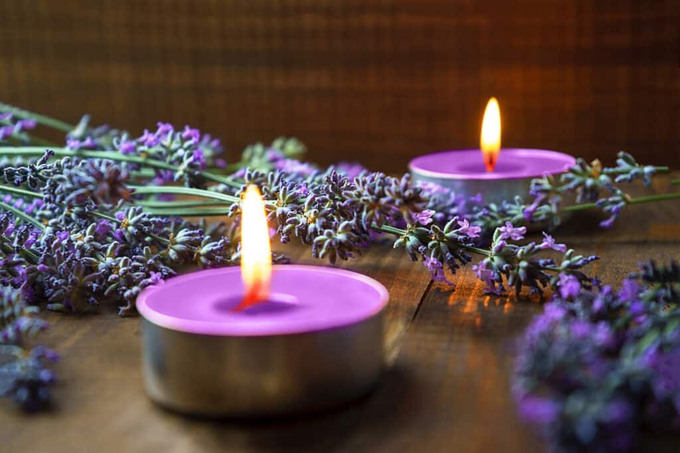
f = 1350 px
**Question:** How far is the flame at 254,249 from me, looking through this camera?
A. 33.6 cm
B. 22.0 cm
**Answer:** B. 22.0 cm

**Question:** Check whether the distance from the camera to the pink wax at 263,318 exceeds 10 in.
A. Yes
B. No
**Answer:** B. No

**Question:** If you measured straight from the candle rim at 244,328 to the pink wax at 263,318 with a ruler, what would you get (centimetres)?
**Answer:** 1.3 cm

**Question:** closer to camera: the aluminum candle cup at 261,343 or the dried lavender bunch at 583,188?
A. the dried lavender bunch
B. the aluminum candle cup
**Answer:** B. the aluminum candle cup

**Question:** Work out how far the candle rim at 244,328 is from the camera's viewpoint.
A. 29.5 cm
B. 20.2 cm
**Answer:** B. 20.2 cm

